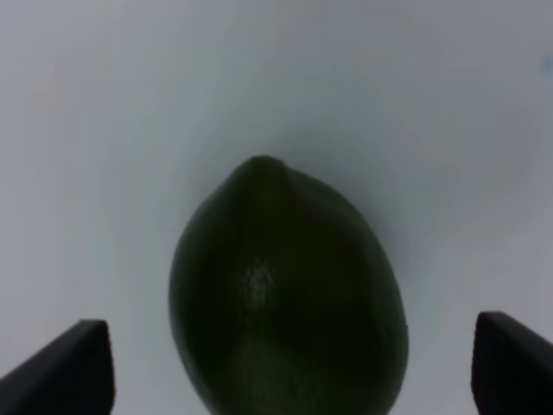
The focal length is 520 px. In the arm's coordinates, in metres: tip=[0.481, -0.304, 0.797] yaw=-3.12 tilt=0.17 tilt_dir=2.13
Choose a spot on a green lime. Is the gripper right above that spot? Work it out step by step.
Green lime: pixel (285, 294)
Going straight down, the gripper lands at: (289, 340)
Error right in the image: about -0.001 m
Error up in the image: about 0.011 m
Image right, in the arm's axes = (cos(yaw), sin(yaw)) = (cos(-3.12), sin(-3.12)) = (-1.000, -0.022)
Image up, in the arm's axes = (-sin(yaw), cos(yaw)) = (0.022, -1.000)
Move = error right * image right + error up * image up = -0.001 * (-1.000, -0.022) + 0.011 * (0.022, -1.000) = (0.001, -0.011) m
New position = tip + move = (0.481, -0.304) + (0.001, -0.011) = (0.482, -0.315) m
Length of the move = sqrt(0.001^2 + (-0.011)^2) = 0.011 m
Lined up (within 0.02 m)? 0.011 < 0.02, so yes
